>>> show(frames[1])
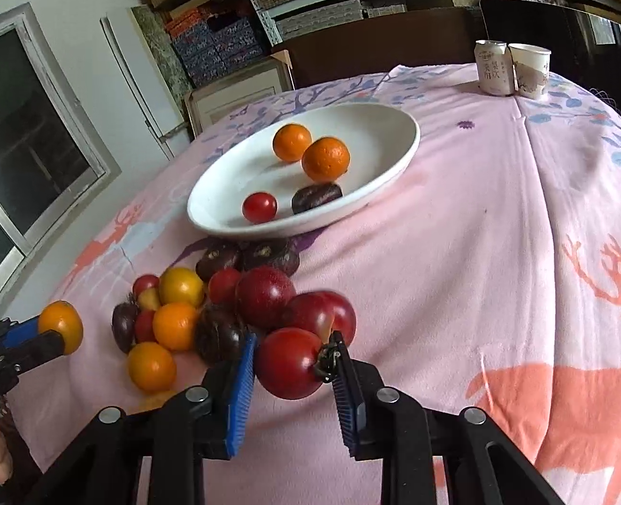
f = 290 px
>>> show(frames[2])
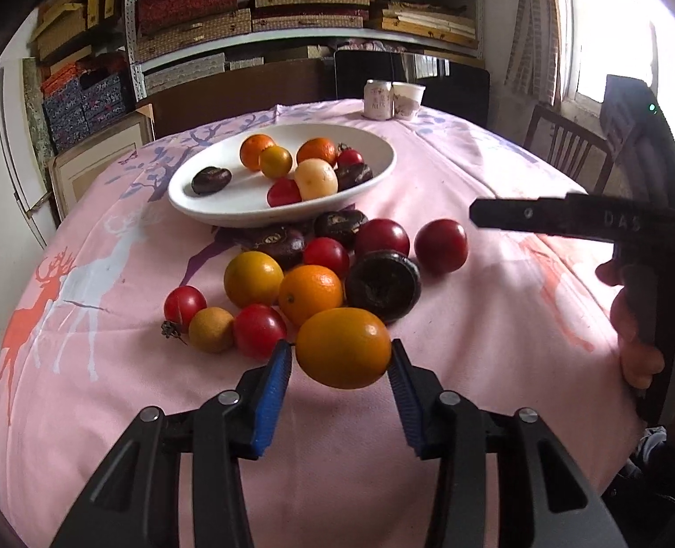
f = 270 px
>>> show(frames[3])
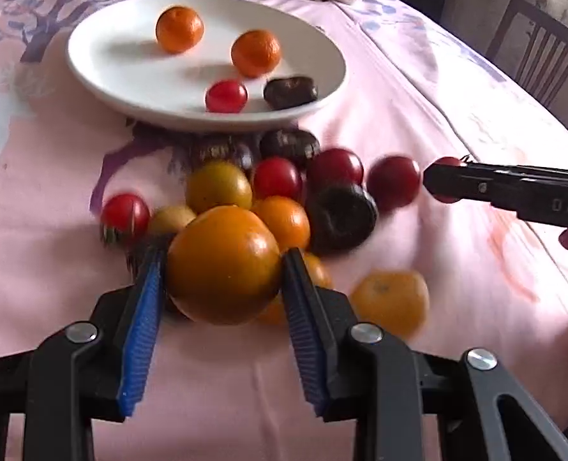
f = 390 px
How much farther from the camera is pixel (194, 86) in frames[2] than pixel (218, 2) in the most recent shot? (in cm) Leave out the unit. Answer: 48.7
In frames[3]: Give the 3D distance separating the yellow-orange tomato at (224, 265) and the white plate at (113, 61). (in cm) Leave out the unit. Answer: 29.3
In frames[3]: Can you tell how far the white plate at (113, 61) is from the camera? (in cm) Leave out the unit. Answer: 30.8
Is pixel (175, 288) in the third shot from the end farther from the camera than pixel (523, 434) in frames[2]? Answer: yes
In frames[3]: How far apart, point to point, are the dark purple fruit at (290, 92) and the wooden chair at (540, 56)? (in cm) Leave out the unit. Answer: 94.8
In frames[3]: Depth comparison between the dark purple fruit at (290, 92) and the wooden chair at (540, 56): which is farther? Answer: wooden chair
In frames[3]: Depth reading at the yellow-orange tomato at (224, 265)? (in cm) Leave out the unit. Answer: 10.6
